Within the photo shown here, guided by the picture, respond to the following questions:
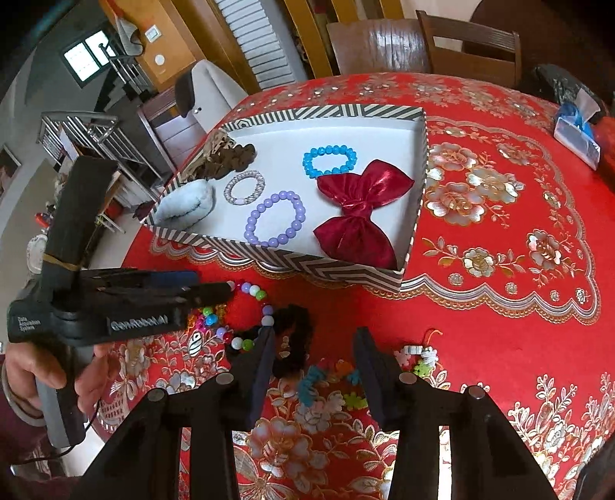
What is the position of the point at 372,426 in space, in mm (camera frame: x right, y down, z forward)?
(41, 101, 130)

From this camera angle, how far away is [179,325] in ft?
0.385

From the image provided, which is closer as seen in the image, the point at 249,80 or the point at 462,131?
the point at 462,131

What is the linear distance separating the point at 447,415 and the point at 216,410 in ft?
0.253

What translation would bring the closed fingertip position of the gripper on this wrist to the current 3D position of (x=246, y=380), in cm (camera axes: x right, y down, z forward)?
(-2.5, 0.3, -4.9)

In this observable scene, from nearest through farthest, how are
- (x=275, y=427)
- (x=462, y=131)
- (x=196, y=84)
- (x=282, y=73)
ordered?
(x=275, y=427)
(x=462, y=131)
(x=196, y=84)
(x=282, y=73)

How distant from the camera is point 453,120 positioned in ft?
0.789

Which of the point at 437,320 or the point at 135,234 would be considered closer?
the point at 437,320

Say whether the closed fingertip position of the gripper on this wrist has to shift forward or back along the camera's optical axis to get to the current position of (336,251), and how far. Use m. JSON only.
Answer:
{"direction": "forward", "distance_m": 0.049}

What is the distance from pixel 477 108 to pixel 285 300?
1.370 feet

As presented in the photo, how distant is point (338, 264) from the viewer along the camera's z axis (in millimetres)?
151

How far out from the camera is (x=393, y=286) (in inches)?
5.94

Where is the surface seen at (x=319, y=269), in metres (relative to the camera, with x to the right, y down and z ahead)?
(0.007, -0.003, 0.173)

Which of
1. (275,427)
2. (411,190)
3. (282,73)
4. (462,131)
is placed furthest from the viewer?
(282,73)

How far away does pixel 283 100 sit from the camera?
403 mm

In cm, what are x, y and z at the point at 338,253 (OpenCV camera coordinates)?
(2.1, -1.5, 17.7)

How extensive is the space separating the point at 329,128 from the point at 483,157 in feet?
0.677

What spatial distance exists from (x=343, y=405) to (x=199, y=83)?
0.974 meters

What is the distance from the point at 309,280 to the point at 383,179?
4.24 inches

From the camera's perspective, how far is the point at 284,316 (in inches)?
6.93

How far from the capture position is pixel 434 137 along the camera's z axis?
0.231 metres

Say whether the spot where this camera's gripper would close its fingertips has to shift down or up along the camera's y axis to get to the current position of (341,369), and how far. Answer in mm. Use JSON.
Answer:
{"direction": "down", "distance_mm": 29}

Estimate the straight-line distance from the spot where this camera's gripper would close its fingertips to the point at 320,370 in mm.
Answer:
43

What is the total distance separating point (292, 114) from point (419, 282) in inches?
11.20

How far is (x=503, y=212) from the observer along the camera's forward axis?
165 mm

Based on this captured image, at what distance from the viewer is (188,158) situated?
39.9 cm

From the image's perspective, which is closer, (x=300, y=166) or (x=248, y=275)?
(x=248, y=275)
